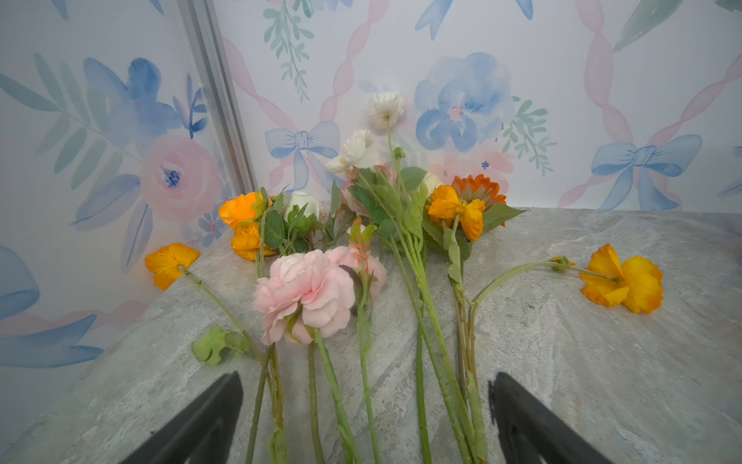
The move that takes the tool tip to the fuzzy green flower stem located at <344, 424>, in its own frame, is 0.012 meters left, 0.082 meters down and 0.035 meters forward.
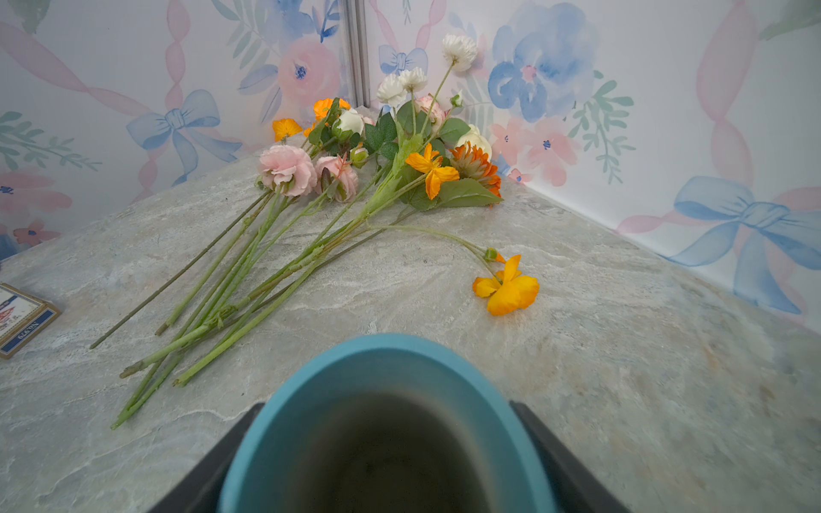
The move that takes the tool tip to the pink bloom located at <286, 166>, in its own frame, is 0.134 meters left, 0.013 meters up and 0.341 meters forward.
